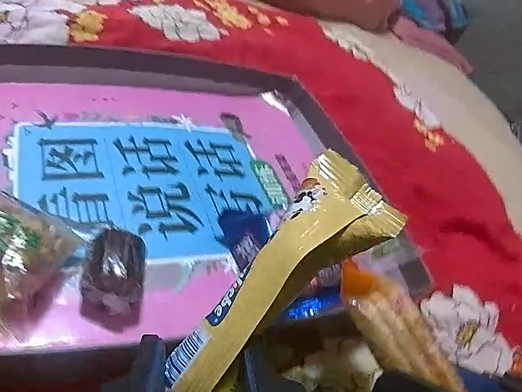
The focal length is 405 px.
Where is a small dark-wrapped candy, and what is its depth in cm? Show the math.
Pixel: (113, 273)
Edge pixels: (108, 329), (117, 228)
Size in the image = √((117 - 108)² + (329 - 228)²) = 101 px
Real size ≈ 4.5 cm
Depth = focal length × real size / size in the image = 405 × 4.5 / 101 = 18.0 cm
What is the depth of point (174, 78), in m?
0.307
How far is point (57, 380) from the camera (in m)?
0.146
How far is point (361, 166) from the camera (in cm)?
28.4
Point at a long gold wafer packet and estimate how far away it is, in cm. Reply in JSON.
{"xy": [279, 273], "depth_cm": 11.3}
